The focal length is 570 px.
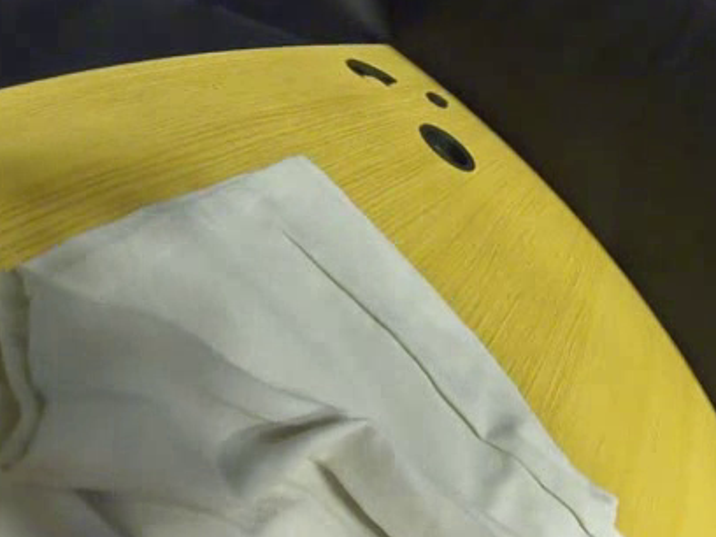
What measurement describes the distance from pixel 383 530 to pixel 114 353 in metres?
0.104

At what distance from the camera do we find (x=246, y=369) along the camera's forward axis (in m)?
0.174

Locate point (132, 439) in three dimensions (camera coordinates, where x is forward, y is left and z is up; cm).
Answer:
(13.3, 5.9, -5.1)

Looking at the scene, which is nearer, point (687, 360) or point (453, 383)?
point (453, 383)

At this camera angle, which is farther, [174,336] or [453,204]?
[453,204]

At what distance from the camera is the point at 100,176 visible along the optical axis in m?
0.201

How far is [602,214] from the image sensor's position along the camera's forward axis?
1.414ft

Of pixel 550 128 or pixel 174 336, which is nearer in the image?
pixel 174 336

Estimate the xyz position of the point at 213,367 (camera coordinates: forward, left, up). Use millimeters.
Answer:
(165, 44, -34)

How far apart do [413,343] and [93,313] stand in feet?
0.422

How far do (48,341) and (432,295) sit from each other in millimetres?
171

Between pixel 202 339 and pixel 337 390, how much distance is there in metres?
0.052

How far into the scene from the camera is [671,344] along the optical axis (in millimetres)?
448

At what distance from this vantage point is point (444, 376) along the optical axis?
229mm

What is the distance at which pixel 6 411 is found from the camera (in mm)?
120

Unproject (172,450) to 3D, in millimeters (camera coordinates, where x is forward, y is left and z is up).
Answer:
(137, 49, -55)

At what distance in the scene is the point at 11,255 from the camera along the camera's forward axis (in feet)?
0.521

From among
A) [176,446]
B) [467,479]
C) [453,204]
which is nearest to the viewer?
[176,446]

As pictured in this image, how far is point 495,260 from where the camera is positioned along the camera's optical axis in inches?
12.64

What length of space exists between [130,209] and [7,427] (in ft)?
0.353

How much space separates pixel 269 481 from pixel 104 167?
0.150 meters

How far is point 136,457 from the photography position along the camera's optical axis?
0.425 ft

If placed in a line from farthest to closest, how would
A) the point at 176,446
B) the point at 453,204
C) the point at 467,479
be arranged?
the point at 453,204
the point at 467,479
the point at 176,446
